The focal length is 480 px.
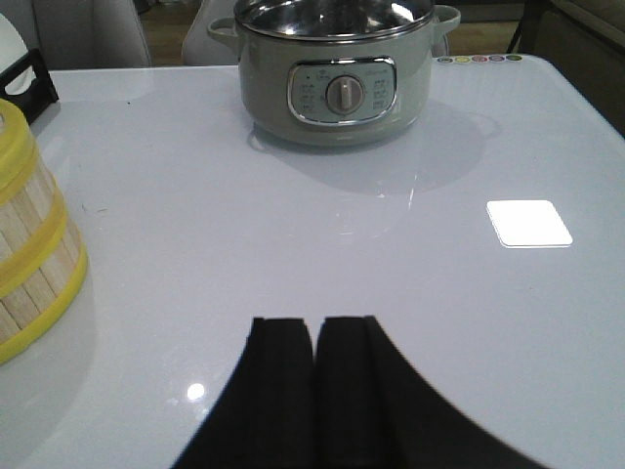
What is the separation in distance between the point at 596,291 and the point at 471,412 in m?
0.167

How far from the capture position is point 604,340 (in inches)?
14.45

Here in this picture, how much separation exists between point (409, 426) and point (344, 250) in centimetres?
37.8

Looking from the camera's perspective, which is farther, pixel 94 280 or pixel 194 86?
pixel 194 86

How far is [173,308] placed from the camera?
40.6cm

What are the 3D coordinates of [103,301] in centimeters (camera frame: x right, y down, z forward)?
(-17.7, 6.7, 41.5)

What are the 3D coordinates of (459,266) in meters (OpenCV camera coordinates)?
(0.133, 0.038, 0.428)

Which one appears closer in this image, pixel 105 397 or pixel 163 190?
pixel 105 397

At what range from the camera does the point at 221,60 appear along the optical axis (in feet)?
2.808

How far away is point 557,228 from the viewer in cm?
46.7

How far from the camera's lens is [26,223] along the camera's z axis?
36.1 centimetres

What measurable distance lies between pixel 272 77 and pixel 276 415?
1.617ft

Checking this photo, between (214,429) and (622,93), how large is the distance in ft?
4.438

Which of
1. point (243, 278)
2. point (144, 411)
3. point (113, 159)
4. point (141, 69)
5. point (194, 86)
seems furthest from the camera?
point (141, 69)

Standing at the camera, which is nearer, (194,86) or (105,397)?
(105,397)

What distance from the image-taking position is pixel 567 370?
1.145 ft

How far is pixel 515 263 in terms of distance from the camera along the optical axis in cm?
43.1

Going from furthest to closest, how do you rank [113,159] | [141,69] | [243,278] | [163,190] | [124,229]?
[141,69], [113,159], [163,190], [124,229], [243,278]

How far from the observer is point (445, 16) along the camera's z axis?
59.6cm

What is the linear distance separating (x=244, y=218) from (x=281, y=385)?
415 millimetres

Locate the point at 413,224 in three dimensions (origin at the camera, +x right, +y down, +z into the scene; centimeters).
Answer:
(10.3, 0.1, 47.6)

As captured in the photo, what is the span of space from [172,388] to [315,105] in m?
0.320

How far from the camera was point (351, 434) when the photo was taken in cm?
7.9
